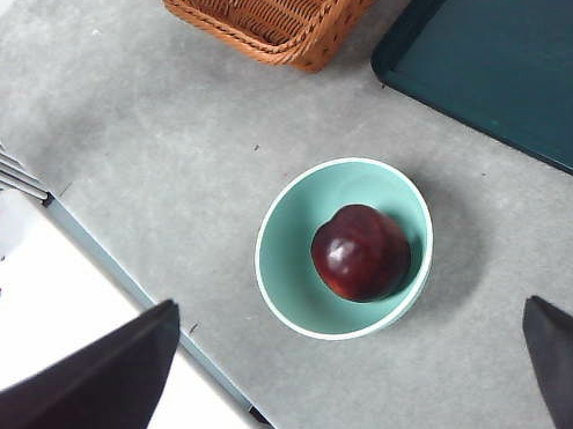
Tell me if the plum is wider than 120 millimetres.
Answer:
Nope.
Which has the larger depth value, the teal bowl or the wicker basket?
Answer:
The wicker basket.
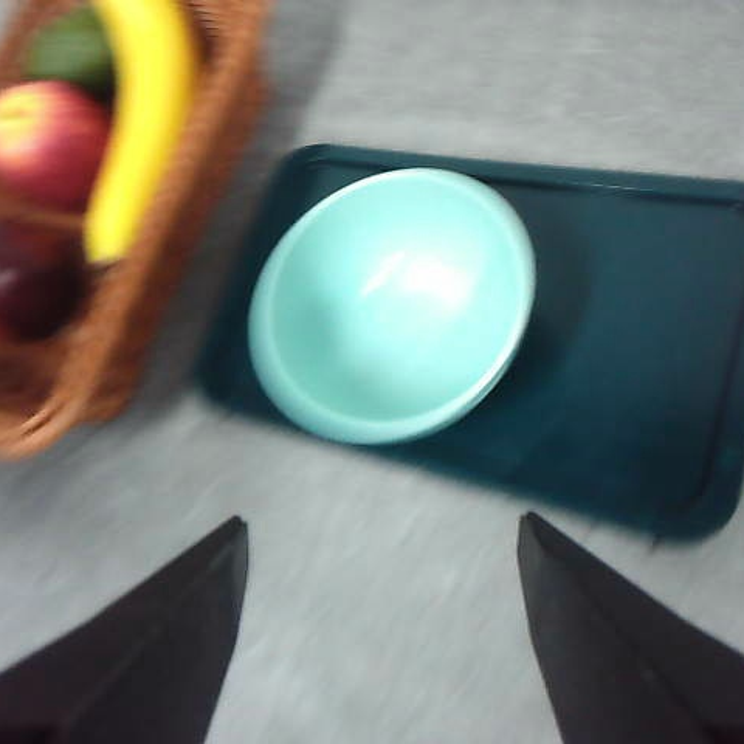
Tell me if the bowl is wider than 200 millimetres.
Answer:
Nope.
